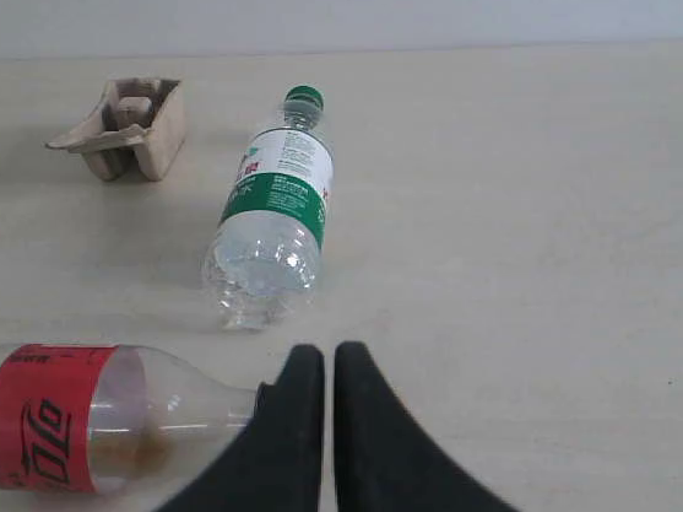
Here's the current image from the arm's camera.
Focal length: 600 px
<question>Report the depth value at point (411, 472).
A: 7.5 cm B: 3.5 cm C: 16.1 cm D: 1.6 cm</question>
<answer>A</answer>
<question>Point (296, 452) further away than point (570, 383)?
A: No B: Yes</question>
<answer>A</answer>
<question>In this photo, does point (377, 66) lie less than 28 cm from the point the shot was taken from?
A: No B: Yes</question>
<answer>A</answer>
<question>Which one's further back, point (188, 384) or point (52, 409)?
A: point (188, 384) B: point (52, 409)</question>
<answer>A</answer>
